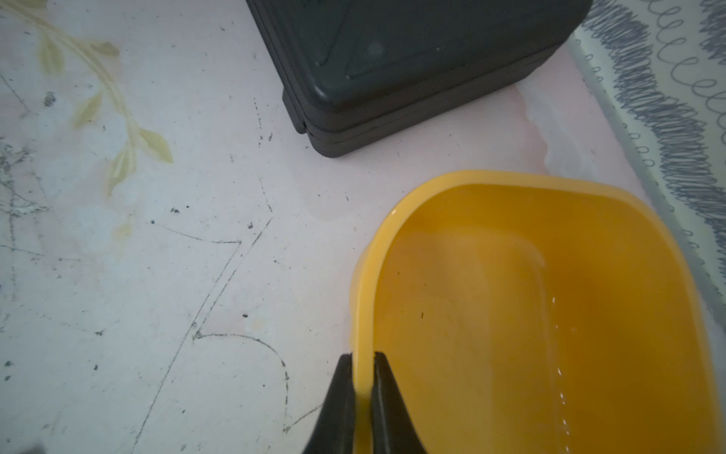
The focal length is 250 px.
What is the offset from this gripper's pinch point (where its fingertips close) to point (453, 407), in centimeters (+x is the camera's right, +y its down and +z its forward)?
(5.2, 4.7, 4.8)

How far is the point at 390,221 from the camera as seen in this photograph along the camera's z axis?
8.4 centimetres

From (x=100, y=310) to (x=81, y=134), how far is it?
10.3 cm

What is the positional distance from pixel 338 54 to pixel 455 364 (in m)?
0.166

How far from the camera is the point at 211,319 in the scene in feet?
0.489

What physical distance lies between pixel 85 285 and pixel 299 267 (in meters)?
0.120

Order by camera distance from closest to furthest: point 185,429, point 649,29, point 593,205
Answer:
point 593,205 → point 185,429 → point 649,29

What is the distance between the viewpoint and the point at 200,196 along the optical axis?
16.1 centimetres

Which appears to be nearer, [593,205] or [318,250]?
[593,205]

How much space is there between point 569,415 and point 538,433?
0.023 m

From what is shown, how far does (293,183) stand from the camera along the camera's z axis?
6.66 inches

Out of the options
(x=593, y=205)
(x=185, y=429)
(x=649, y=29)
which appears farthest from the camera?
(x=649, y=29)

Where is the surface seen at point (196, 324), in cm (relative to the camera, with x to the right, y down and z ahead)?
(-9.5, 5.6, 14.8)

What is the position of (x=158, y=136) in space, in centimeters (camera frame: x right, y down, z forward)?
(-13.1, -5.1, 16.4)

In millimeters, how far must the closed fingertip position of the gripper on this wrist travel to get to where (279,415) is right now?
85

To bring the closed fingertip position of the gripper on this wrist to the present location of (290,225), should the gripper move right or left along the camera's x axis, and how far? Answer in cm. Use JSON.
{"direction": "left", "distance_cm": 4.5}

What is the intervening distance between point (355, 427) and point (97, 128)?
0.712ft

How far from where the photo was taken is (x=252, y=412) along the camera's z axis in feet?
0.470

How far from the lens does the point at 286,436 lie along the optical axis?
14.3cm

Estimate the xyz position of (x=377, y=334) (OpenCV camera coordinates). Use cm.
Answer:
(0.9, 5.6, 13.7)

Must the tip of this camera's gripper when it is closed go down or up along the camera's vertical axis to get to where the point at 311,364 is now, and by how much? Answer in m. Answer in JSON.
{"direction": "down", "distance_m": 0.028}

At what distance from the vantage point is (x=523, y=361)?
0.156 metres

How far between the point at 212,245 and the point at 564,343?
22.5cm

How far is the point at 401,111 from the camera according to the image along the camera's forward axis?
0.472 feet

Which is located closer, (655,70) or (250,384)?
(250,384)

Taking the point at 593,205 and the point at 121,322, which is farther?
the point at 121,322

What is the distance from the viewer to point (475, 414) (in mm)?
146
